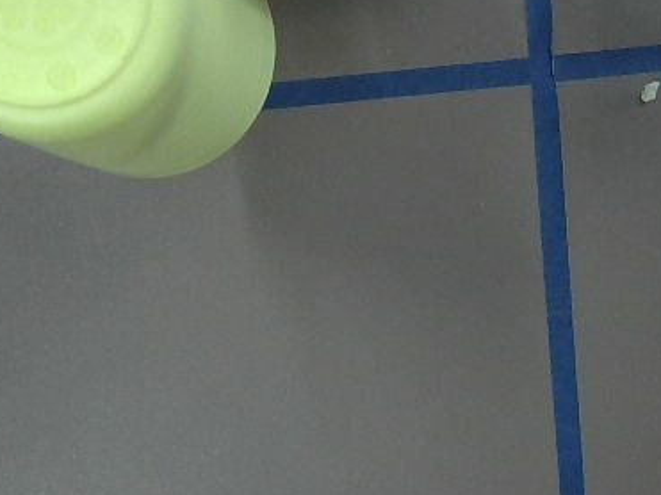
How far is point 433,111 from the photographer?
31.3cm

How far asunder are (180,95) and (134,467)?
0.666ft

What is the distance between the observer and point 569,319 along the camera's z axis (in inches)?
12.48

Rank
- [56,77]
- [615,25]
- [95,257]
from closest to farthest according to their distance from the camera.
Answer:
[56,77]
[615,25]
[95,257]

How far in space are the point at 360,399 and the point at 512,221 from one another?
0.300 ft

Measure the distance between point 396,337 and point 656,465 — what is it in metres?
0.12

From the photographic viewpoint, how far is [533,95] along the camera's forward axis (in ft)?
1.02

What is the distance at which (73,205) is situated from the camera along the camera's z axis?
0.33 m

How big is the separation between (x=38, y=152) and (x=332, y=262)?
120 mm

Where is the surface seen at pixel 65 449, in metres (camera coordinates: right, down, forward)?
(-0.106, 0.081, 0.336)

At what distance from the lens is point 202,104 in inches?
7.58

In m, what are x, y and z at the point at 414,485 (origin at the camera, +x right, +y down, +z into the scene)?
(0.033, 0.095, 0.328)

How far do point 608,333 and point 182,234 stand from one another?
17.0cm

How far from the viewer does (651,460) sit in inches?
12.60

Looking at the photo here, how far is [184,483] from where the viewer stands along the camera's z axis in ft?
1.10

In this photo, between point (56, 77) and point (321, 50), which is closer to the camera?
point (56, 77)

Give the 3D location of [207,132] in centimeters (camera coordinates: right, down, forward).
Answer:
(-3.0, -2.9, 20.9)

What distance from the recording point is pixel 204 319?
1.073ft

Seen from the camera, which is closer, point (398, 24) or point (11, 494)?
point (398, 24)

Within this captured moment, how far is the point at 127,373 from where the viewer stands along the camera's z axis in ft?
1.09

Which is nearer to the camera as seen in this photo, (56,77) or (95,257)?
(56,77)

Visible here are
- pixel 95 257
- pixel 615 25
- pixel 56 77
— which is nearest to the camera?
pixel 56 77

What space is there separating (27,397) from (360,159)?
6.41 inches
